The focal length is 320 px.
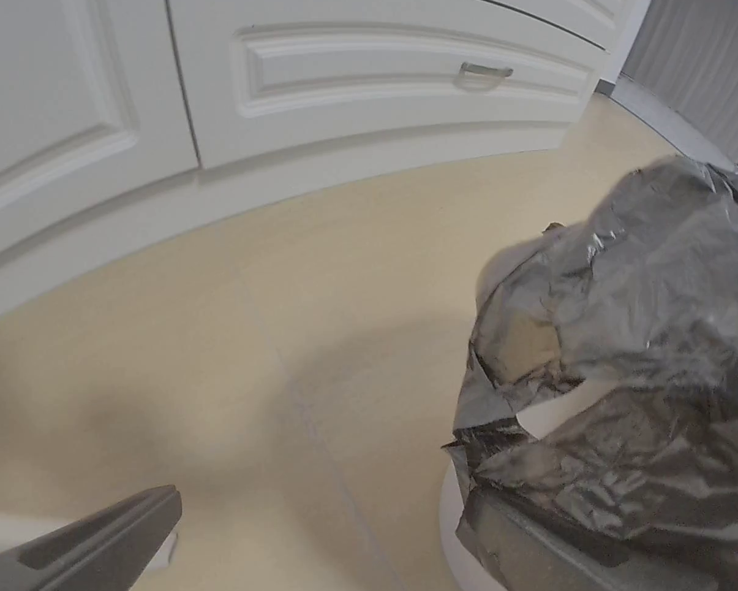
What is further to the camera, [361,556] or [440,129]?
[440,129]

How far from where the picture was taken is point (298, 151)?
1.200 ft

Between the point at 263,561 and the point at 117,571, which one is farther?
the point at 263,561

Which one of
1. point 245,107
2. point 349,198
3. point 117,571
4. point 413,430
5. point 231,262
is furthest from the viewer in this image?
point 349,198

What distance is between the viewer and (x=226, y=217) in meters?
0.376

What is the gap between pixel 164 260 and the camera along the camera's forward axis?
1.060ft

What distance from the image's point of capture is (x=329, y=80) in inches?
12.37

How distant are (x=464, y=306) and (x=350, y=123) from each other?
10.06 inches

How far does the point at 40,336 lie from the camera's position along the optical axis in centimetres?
23.7

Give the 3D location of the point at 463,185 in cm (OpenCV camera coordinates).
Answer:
(15.5, -17.9, 50.6)

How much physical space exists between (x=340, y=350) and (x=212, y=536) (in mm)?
193

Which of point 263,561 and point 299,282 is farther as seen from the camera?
point 299,282

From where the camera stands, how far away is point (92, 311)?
26.8 cm

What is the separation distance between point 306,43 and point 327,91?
0.062 meters

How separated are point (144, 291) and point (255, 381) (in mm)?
171

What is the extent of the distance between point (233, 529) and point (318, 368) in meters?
0.153

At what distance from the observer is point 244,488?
0.203 metres

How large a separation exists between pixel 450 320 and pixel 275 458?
0.221m

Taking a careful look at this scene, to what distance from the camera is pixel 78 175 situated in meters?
0.217

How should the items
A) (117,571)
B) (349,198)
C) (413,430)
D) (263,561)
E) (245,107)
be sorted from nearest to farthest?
(117,571)
(263,561)
(413,430)
(245,107)
(349,198)

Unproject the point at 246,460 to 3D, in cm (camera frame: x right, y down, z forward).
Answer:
(-9.5, 12.9, 21.7)

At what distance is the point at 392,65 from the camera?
33.7cm

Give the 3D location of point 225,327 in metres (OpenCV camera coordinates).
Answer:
(-0.139, 0.029, 0.286)
